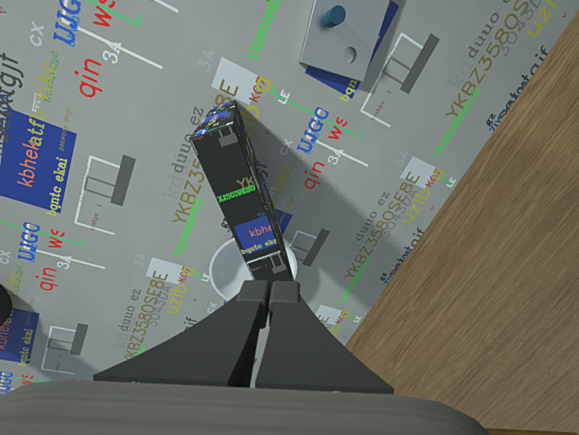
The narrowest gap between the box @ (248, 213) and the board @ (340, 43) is 7 cm.
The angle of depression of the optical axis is 63 deg.
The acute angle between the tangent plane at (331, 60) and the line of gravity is 90 deg.
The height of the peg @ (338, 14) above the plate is 2 cm.
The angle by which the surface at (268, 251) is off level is 0 deg.
